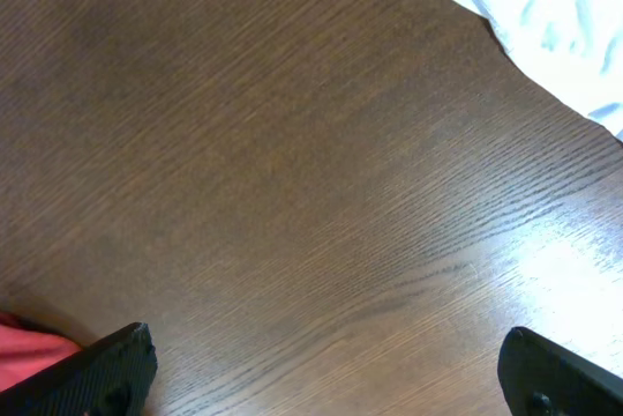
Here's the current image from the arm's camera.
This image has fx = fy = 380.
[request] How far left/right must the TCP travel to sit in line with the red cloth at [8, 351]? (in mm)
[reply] 242 mm left, more or less.
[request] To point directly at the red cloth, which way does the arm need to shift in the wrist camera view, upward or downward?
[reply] Camera frame says down.
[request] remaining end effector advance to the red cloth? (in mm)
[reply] Roughly 137 mm ahead of the tips.
